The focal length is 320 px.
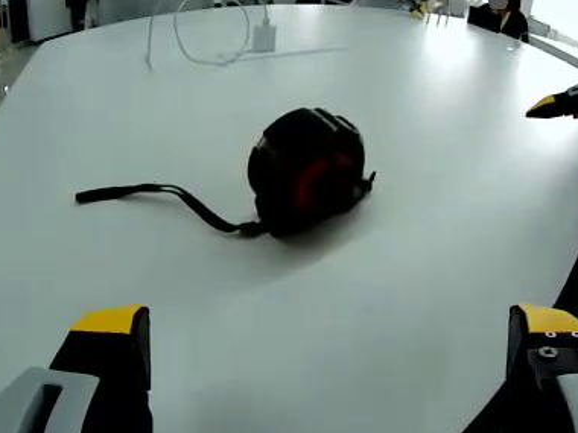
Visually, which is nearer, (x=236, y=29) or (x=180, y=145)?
(x=180, y=145)

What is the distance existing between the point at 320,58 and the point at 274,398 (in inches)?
22.95

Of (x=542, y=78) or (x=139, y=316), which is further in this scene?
(x=542, y=78)

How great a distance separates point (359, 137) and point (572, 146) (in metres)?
0.479

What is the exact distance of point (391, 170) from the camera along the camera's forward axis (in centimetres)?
31.5

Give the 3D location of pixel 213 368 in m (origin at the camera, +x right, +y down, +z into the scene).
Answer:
(-0.046, 0.090, 0.172)

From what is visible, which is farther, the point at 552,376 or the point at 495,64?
the point at 495,64

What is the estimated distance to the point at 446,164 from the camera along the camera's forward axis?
327mm

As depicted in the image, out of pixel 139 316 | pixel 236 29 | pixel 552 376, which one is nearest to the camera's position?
pixel 552 376

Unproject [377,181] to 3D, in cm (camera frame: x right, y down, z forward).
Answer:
(8.5, -3.3, 30.1)

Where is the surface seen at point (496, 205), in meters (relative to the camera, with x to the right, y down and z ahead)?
(0.209, -0.004, 0.280)

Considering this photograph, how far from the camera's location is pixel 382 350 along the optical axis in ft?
0.598

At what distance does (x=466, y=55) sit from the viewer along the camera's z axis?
29.69 inches

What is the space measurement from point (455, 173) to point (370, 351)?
0.228 meters

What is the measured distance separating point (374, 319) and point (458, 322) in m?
0.060

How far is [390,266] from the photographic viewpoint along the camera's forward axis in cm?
22.9

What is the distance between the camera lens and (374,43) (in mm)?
712

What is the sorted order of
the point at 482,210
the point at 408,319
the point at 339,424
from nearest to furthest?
1. the point at 339,424
2. the point at 408,319
3. the point at 482,210

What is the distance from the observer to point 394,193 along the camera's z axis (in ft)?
0.948

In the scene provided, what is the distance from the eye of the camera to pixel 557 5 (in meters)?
2.823

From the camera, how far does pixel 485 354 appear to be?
0.569 ft

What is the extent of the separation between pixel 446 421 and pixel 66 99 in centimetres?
60.4

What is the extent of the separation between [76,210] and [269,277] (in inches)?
7.40
